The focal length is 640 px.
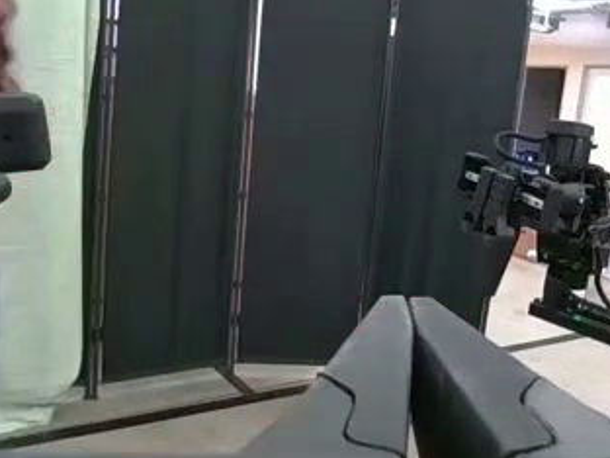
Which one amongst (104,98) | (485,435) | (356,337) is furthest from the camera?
(104,98)

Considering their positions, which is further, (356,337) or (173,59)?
(173,59)

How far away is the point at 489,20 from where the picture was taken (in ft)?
7.121

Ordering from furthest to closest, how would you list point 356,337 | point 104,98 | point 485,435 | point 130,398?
point 130,398
point 104,98
point 356,337
point 485,435

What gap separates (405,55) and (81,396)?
1713 millimetres

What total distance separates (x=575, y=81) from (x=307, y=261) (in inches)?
122.92

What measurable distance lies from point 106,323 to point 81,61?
2.865 ft

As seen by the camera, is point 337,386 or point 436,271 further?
point 436,271

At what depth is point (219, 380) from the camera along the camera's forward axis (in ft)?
8.369

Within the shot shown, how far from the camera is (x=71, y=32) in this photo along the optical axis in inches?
72.33

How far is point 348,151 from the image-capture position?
2.432 metres

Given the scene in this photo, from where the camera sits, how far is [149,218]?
217.8 cm

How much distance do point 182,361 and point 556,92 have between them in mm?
3578

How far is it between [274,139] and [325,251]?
0.492 m

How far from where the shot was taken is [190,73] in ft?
6.956

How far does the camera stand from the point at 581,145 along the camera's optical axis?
749 millimetres

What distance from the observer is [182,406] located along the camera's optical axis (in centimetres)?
231.5

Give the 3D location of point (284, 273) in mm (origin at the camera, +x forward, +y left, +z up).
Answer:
(2465, 75, -170)

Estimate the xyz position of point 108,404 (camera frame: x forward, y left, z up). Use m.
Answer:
(2.297, 0.696, -0.623)

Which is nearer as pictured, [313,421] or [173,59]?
[313,421]

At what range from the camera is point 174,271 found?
227.6cm

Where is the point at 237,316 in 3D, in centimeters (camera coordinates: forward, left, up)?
(243.6, 25.3, -33.1)

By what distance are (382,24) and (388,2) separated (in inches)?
3.31
